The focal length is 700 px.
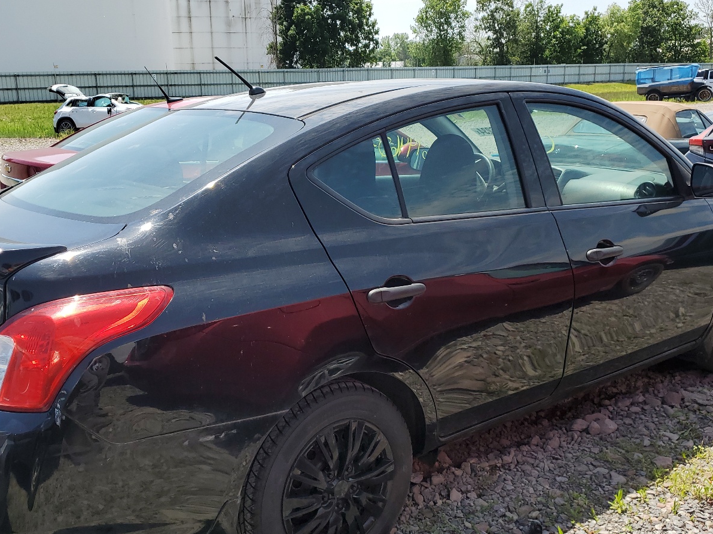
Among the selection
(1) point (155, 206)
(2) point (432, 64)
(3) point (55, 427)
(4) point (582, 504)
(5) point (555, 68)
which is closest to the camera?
(3) point (55, 427)

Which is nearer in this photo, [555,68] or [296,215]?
[296,215]

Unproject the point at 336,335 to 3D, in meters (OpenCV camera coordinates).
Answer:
(-0.06, 0.22, 2.22)

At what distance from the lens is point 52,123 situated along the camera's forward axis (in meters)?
26.9

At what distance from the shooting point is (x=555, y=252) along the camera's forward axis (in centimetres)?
286

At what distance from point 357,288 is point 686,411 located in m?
2.37

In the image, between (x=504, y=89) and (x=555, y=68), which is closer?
(x=504, y=89)

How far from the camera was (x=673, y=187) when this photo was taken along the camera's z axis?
3.52m

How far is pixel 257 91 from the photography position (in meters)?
3.08

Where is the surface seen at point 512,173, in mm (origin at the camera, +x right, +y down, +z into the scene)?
(642, -385, 2898)

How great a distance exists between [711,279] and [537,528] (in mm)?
1689

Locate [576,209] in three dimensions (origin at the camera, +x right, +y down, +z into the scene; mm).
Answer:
(938, -244, 3022)

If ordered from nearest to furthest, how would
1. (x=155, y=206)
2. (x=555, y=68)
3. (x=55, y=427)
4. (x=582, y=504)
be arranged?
(x=55, y=427), (x=155, y=206), (x=582, y=504), (x=555, y=68)

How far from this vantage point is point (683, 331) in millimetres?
3592

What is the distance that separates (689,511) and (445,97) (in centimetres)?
194

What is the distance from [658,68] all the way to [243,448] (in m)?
43.6

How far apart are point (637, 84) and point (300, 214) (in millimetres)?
43994

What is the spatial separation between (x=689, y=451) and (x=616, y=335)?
0.70 metres

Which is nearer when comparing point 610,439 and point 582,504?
point 582,504

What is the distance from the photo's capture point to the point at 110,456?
6.17ft

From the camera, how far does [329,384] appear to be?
7.43 ft

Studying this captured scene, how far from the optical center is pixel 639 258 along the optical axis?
10.4 ft

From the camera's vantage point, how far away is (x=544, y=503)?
294cm
